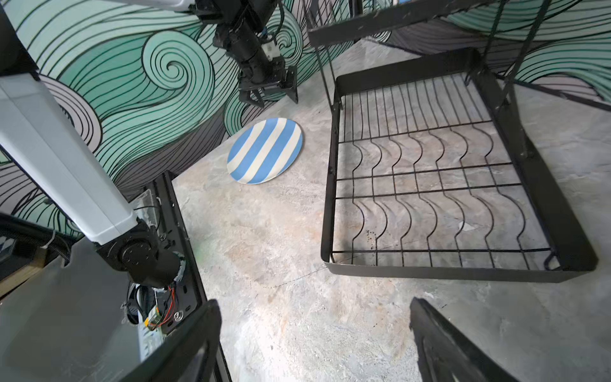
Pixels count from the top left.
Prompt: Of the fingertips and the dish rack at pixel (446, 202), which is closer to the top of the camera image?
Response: The dish rack at pixel (446, 202).

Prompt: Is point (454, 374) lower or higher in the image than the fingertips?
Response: Lower.

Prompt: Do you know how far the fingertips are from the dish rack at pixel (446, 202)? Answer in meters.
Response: Around 0.321m.

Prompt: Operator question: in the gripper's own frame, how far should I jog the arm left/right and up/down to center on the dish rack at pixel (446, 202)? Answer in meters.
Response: 0.209m to the right, 0.079m down.

